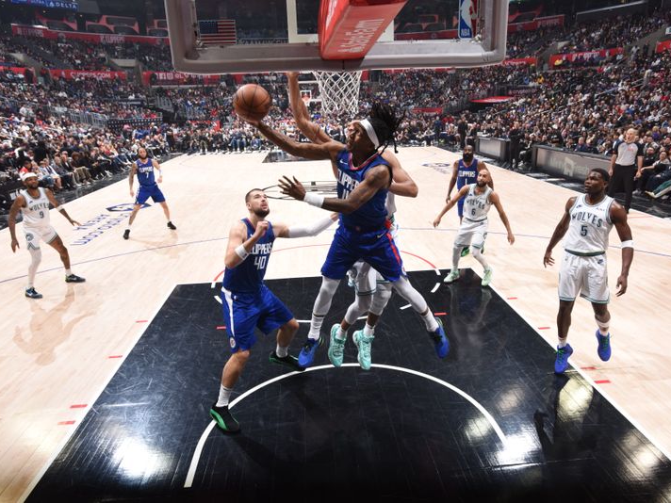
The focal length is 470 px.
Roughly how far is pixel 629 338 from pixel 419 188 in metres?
8.94

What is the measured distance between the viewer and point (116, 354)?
5.01 meters

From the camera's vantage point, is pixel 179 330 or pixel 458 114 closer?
pixel 179 330

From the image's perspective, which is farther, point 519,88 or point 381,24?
point 519,88

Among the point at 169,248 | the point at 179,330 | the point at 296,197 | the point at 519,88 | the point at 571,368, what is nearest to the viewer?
the point at 296,197

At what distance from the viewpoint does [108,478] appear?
11.0ft

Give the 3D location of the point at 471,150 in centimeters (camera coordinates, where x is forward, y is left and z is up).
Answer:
(722, -209, 155)

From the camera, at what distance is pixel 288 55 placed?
14.2 ft

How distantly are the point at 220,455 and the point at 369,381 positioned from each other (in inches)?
57.8

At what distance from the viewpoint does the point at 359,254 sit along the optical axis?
3.83m

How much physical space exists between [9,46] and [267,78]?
666 inches

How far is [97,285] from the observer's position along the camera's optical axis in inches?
275

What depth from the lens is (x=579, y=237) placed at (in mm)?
4079

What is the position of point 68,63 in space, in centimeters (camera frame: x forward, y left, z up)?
(3470, 1937, 1365)

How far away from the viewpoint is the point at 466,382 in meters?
4.28

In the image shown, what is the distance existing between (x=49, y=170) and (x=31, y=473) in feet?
42.9

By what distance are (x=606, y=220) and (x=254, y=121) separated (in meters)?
2.99

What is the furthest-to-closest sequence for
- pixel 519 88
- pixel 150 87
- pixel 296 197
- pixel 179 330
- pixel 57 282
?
pixel 150 87 > pixel 519 88 > pixel 57 282 > pixel 179 330 > pixel 296 197

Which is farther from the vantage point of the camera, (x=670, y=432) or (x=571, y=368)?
(x=571, y=368)

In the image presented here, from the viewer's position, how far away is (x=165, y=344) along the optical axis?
5.14 m

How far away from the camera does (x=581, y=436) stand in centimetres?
357

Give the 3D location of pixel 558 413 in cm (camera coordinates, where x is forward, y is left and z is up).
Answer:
(384, -183, -132)

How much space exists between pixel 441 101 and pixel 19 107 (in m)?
25.4
